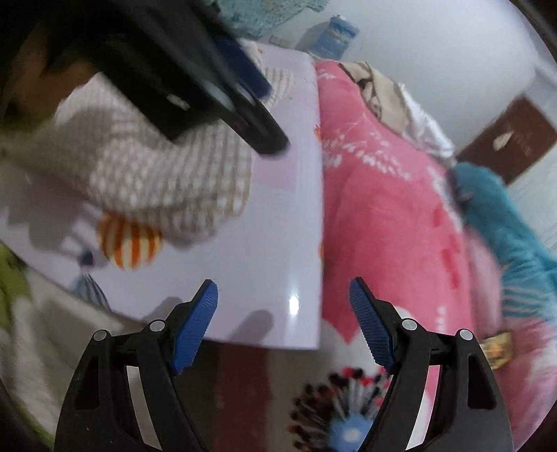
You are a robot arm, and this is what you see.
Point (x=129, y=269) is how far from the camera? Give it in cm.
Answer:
13.2 centimetres.
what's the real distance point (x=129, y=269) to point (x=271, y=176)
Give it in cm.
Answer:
16.5 centimetres.
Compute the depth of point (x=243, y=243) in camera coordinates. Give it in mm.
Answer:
180 millimetres.
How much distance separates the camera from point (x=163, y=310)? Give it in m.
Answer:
0.130 metres.
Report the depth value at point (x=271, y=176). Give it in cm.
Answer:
22.2 centimetres.
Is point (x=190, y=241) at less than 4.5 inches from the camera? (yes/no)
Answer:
No.
